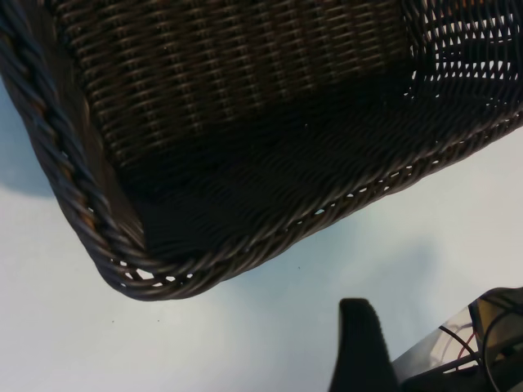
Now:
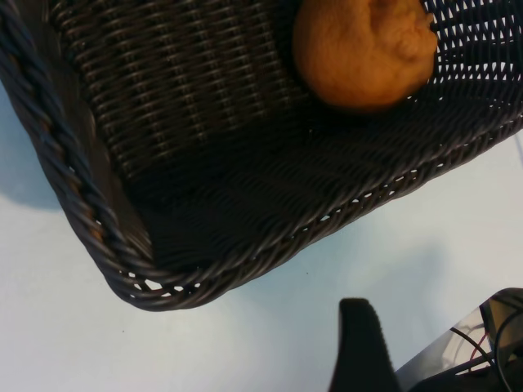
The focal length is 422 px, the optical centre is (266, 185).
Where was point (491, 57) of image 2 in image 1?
[489, 56]
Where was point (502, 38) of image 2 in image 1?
[500, 37]
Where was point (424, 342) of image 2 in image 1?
[413, 339]
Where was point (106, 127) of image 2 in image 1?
[100, 115]
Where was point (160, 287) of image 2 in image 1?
[152, 276]
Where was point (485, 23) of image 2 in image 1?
[484, 21]
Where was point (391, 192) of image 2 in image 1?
[386, 187]
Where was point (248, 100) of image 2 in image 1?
[245, 92]
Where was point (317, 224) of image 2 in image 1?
[311, 217]
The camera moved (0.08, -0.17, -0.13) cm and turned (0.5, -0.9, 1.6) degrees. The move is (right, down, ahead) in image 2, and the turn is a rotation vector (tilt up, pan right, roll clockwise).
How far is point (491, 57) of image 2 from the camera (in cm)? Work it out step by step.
In image 1: (489, 56)
Lens distortion: small
With the camera's turn undone = (489, 56) rotated by (-0.5, 0.9, -1.6) degrees = (493, 53)
Shift in y = 53 − 57 = -4 px, too small to triangulate
Depth by eye ≈ 22.3 cm
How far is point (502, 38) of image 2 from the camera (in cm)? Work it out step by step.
In image 1: (500, 37)
Lens distortion: small
With the camera's turn undone = (500, 37) rotated by (-0.5, 0.9, -1.6) degrees = (504, 33)
Shift in y = 33 − 38 = -5 px, too small to triangulate
Depth by eye ≈ 22.0 cm
